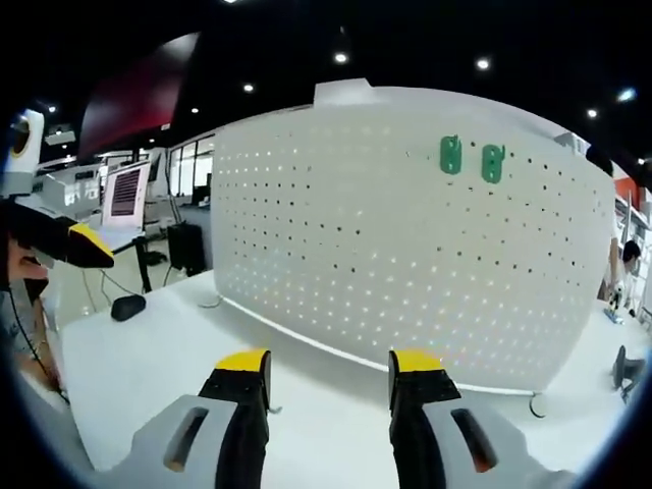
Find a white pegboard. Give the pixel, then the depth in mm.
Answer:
(408,234), 241 mm

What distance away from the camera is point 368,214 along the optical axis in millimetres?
257

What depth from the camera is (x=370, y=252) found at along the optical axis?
267 millimetres

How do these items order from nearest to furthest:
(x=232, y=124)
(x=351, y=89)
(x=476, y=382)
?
(x=476, y=382) < (x=351, y=89) < (x=232, y=124)

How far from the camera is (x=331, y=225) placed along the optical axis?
11.12 inches

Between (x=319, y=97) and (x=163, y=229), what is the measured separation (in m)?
3.73

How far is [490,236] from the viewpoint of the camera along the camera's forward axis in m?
0.20

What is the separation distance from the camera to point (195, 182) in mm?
4475

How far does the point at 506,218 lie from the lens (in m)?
0.18

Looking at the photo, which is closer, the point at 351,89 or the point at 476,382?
the point at 476,382

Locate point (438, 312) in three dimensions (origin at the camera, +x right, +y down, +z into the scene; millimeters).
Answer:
(138, 76, 242)

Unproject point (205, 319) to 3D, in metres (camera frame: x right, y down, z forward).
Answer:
(-0.248, 0.134, 0.365)

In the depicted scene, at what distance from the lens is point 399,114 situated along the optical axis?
8.19 inches

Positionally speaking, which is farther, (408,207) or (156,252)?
(156,252)

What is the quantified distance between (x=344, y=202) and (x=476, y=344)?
10.43 inches

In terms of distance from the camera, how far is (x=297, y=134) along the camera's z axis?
0.895 ft

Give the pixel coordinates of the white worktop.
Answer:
[153,357]

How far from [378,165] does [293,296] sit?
0.768 feet

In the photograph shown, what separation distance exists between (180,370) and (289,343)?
0.632ft
